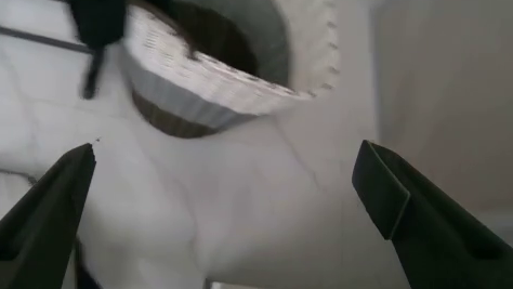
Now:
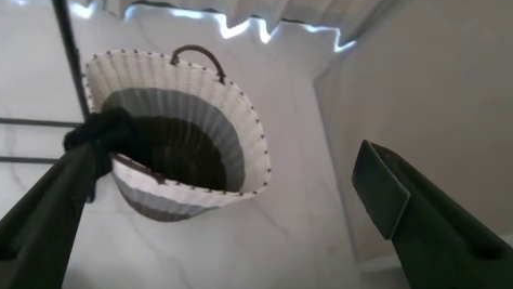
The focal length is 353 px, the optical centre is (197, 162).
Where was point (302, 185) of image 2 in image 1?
[340, 126]
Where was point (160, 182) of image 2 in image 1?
[190, 54]
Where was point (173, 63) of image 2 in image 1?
out of view
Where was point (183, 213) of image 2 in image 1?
[203, 123]
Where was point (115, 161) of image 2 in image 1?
[131, 15]
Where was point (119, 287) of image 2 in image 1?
[111, 203]
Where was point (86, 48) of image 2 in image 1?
out of view
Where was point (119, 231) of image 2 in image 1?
[119, 139]
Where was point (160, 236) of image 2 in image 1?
[168, 153]
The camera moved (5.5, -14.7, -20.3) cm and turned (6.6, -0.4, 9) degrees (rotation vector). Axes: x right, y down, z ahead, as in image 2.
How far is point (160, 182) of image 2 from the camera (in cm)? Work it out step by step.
In image 1: (190, 54)
Lens distortion: small
With the camera's turn undone = (190, 54) rotated by (-6.6, 0.4, -9) degrees = (179, 99)
Parallax in y = 99 − 182 = -83 px
Pixels from centre = 99 − 162 = -63 px
Depth = (focal length × move down − pixels from centre × move ahead) ÷ parallax = (353 × (-14.7) − (-63) × (-20.3)) ÷ (-83) = (-5189.1 − 1278.9) ÷ (-83) = -6468 ÷ (-83) = 77.9 cm
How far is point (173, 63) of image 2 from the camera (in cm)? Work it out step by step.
In image 1: out of view, so can't triangulate
Depth by eye ≈ 89.2 cm
